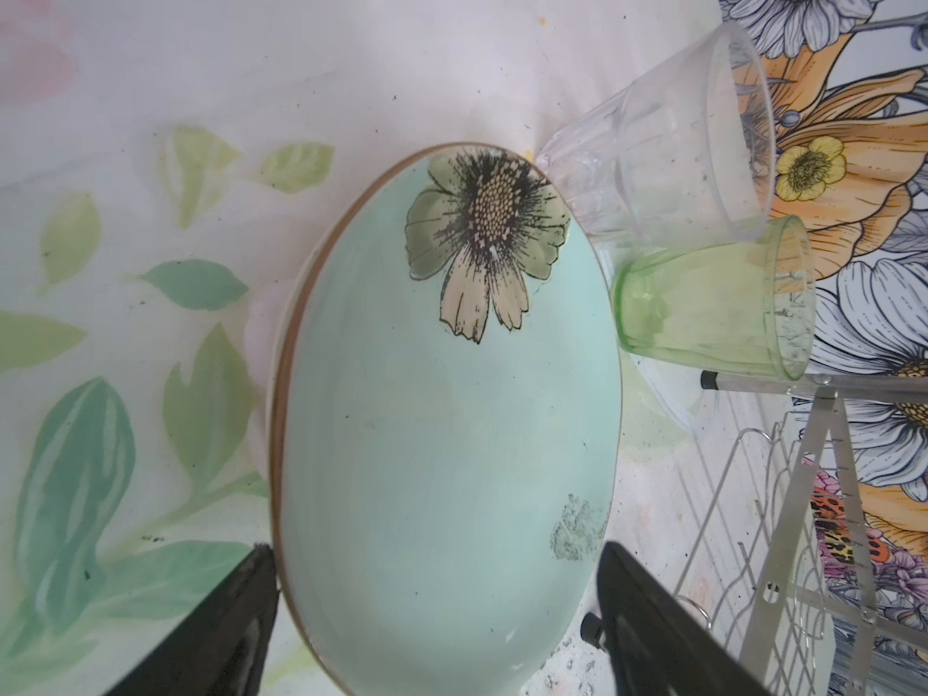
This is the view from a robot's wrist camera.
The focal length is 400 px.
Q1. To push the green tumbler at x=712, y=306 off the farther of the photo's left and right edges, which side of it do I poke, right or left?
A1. Right.

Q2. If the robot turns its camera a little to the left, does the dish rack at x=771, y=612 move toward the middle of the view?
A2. No.

